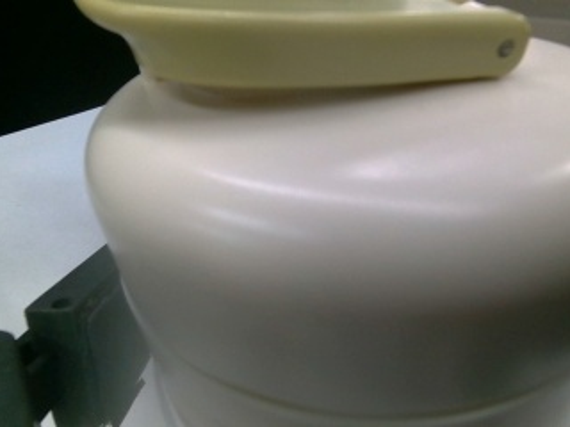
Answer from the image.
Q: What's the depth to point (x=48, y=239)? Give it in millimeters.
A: 222
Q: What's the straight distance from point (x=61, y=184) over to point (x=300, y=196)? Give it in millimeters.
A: 273
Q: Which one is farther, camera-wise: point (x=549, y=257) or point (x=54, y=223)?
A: point (x=54, y=223)
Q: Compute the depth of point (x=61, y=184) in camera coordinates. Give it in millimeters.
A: 273
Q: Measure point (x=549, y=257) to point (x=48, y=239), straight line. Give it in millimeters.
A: 241
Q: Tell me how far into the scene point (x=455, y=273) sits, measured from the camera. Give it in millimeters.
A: 42
